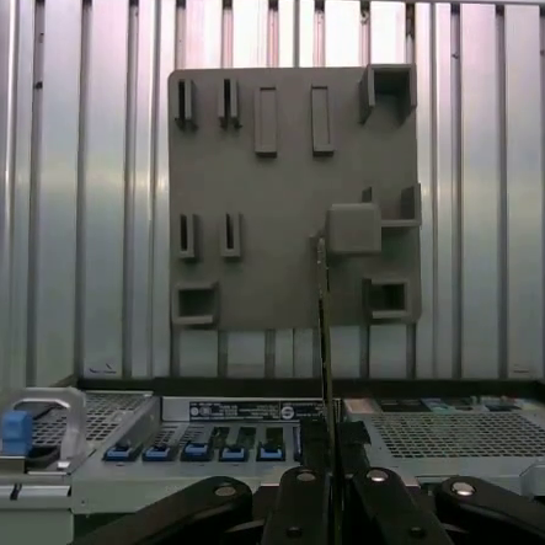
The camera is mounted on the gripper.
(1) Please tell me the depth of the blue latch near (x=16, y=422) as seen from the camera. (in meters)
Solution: 0.241 m
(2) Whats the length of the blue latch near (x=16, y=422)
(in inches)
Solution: 0.9 in
